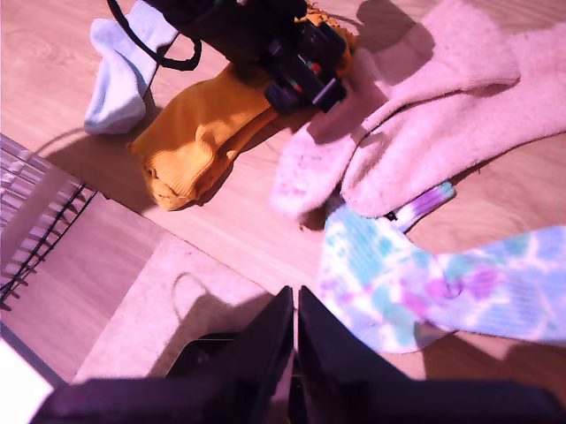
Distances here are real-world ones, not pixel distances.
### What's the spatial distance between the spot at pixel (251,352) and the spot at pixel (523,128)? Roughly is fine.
Around 11 inches.

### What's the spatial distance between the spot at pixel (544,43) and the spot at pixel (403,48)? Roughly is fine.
Around 4 inches.

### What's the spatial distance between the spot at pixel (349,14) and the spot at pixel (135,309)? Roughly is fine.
Around 43 inches.

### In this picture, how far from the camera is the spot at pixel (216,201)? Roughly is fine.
Around 13 inches.

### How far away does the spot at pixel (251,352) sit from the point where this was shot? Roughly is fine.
Around 3 inches.

